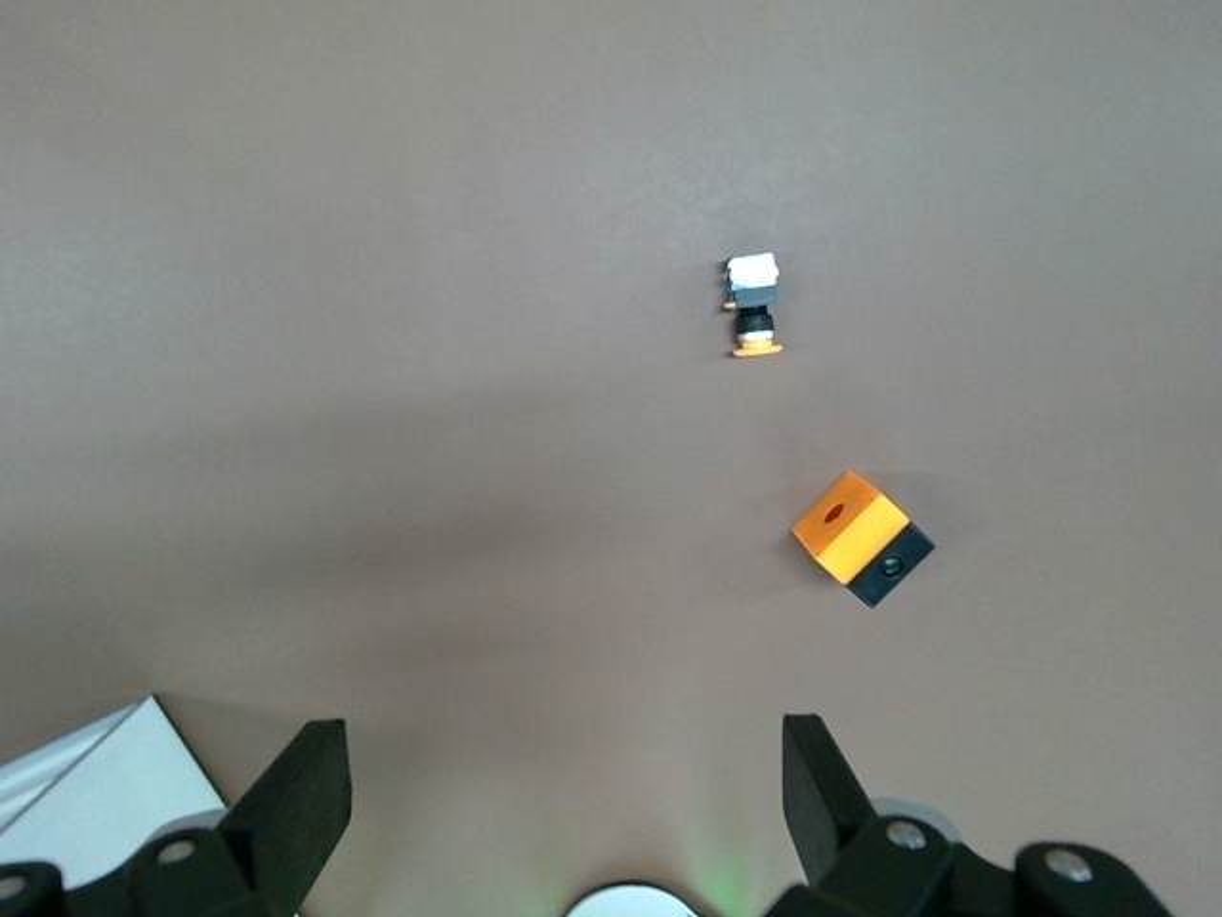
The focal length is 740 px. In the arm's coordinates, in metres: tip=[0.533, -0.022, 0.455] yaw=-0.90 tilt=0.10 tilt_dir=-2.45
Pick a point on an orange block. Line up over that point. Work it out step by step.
Orange block: at (854, 520)
Going straight down, the gripper lands at: (595, 414)
Gap right in the picture ≈ 0.198 m
Gap up in the picture ≈ -0.074 m
Picture right, in the arm's axes = (cos(yaw), sin(yaw)) = (cos(-0.90), sin(-0.90)) = (0.622, -0.783)
Picture up, in the arm's axes = (-sin(yaw), cos(yaw)) = (0.783, 0.622)
Move = gap right · picture right + gap up · picture up = 0.198 · (0.622, -0.783) + (-0.074) · (0.783, 0.622) = (0.065, -0.201) m
Goal = tip + move = (0.533, -0.022) + (0.065, -0.201) = (0.598, -0.223) m
Distance to move = √(0.065² + (-0.201)²) = 0.211 m
Lined up already (within 0.02 m)? 0.211 ≥ 0.02, so no
